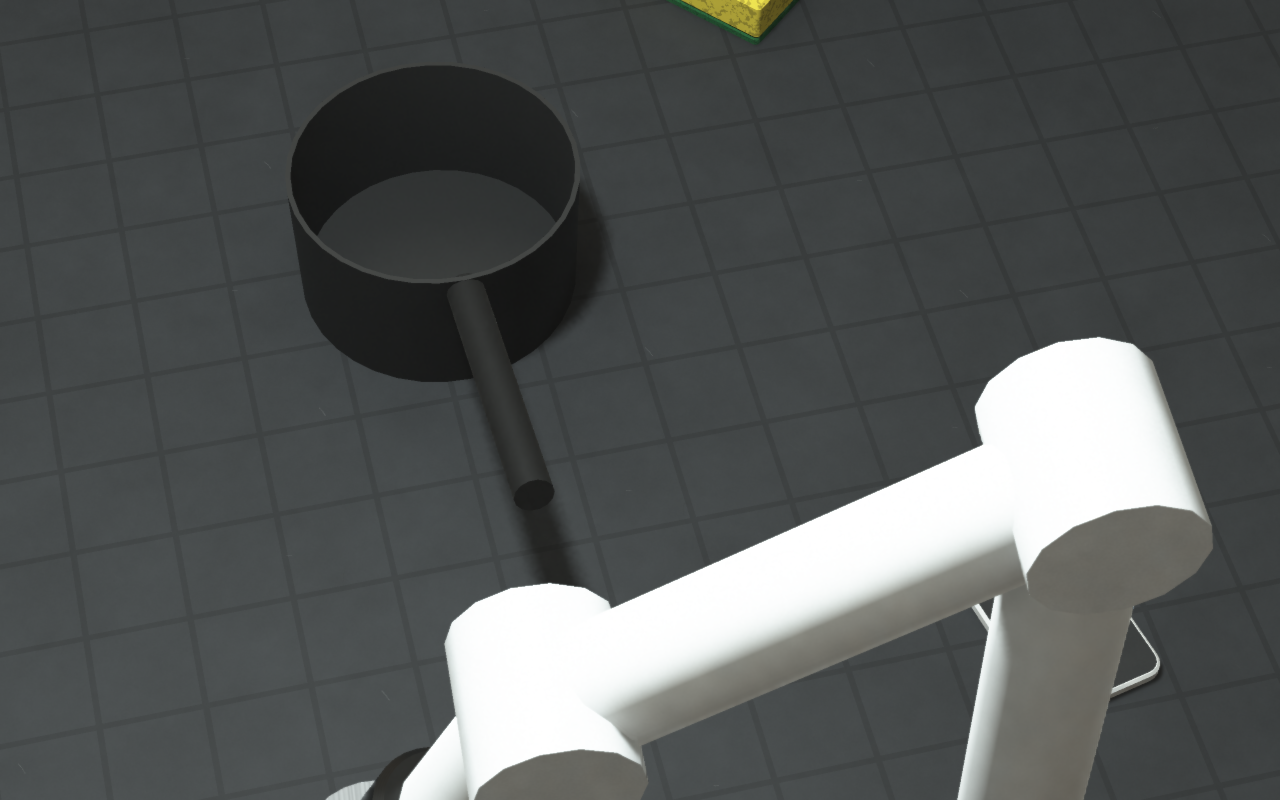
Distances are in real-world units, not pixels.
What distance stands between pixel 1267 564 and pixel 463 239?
514 millimetres

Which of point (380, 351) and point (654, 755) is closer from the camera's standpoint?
point (654, 755)

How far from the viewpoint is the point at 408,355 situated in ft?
5.297

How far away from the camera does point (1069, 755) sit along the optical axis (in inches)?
37.80

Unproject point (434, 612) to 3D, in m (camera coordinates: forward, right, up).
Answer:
(1.539, -0.114, -0.117)

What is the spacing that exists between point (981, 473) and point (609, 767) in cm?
15.5

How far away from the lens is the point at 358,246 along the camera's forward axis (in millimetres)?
1690

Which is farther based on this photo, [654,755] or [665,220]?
[665,220]

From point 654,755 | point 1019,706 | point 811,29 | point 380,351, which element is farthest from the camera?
point 811,29

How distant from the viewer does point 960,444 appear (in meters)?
1.614

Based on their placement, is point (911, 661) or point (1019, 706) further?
point (911, 661)

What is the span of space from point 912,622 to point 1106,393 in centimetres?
9.5

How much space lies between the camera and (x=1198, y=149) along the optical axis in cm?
175.5

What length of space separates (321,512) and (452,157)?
26.3 centimetres

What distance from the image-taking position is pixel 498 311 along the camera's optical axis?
159.4cm

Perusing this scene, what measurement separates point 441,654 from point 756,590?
66.7cm

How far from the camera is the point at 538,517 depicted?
5.179 ft

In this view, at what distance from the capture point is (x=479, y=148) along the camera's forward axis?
170.8 centimetres

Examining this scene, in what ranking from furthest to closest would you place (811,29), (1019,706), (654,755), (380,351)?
1. (811,29)
2. (380,351)
3. (654,755)
4. (1019,706)

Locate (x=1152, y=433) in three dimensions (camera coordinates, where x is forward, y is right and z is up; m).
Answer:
(0.840, 0.155, -0.010)

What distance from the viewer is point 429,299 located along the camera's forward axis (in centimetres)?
156.9

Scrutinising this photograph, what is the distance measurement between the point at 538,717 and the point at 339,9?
1002 millimetres

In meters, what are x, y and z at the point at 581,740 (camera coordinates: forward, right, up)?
(0.887, -0.019, -0.108)
